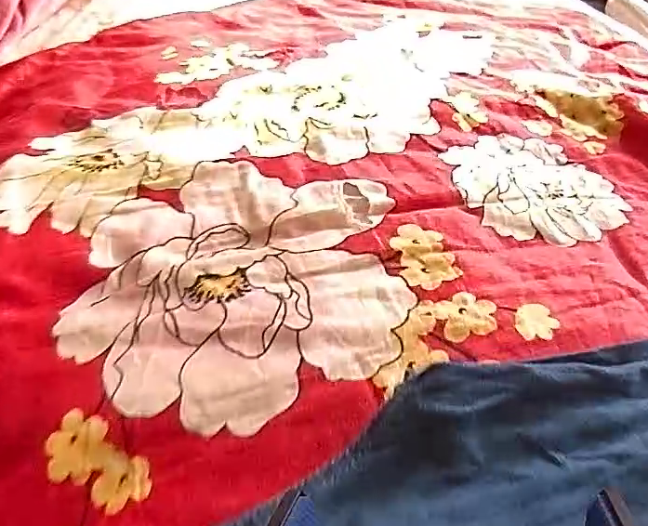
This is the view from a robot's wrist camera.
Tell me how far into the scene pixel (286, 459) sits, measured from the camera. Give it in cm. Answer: It's roughly 19.4 centimeters from the lens.
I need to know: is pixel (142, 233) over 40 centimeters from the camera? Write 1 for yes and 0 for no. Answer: 0
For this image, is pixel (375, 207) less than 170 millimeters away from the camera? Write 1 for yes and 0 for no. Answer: 0
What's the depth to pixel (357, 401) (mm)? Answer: Estimated at 211 millimeters.
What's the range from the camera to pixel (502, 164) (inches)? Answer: That's 13.2 inches.
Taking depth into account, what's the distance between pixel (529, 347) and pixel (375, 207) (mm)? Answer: I'd say 108 millimeters.
